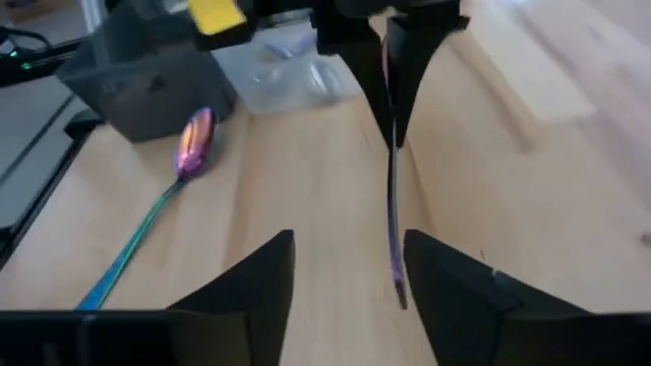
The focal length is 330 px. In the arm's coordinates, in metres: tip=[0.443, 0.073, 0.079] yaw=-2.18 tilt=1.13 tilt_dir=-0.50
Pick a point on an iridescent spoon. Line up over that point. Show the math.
Iridescent spoon: at (190, 157)
Spot straight below the gripper: (380, 333)
Gap right in the picture ≈ -0.142 m
Gap up in the picture ≈ 0.147 m
Picture right, in the arm's axes = (cos(yaw), sin(yaw)) = (cos(-2.18), sin(-2.18)) = (-0.572, -0.820)
Picture up, in the arm's axes = (-sin(yaw), cos(yaw)) = (0.820, -0.572)
Move = gap right × picture right + gap up × picture up = -0.142 × (-0.572, -0.820) + 0.147 × (0.820, -0.572) = (0.202, 0.032) m
Target = tip + move = (0.443, 0.073) + (0.202, 0.032) = (0.645, 0.105) m
Length of the move = √(0.202² + 0.032²) = 0.205 m
Lined up already (within 0.02 m)? 0.205 ≥ 0.02, so no
